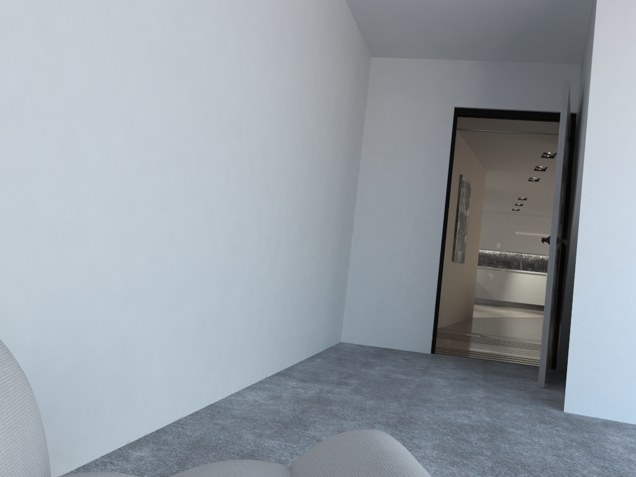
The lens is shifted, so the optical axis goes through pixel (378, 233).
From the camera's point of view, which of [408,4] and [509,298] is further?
[509,298]

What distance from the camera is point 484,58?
15.1 feet

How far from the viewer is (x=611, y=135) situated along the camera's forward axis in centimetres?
297

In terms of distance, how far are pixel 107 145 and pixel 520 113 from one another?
368cm

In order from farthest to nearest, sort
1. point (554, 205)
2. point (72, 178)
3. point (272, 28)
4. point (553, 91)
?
point (553, 91), point (554, 205), point (272, 28), point (72, 178)

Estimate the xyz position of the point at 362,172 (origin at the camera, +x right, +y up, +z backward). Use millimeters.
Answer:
(-136, 522, -4746)

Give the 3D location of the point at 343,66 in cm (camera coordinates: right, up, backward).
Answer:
(-25, 121, -395)

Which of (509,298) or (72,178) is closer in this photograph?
(72,178)

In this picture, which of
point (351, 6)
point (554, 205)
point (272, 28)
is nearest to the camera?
point (272, 28)

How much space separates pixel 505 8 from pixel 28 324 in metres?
3.41

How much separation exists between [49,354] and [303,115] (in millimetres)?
2076

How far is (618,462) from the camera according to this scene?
2138 millimetres

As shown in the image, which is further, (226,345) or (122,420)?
(226,345)

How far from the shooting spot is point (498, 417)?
104 inches

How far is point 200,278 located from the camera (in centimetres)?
216

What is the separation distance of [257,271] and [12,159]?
1.53 m

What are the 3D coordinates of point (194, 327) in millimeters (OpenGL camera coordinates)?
(-724, -372, -2148)

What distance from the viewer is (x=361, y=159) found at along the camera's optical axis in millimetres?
4756

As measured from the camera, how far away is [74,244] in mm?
1470

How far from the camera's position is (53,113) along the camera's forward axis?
136 cm

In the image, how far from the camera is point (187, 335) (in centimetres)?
211

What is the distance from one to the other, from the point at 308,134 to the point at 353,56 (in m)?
1.17

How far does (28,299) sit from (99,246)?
27 centimetres
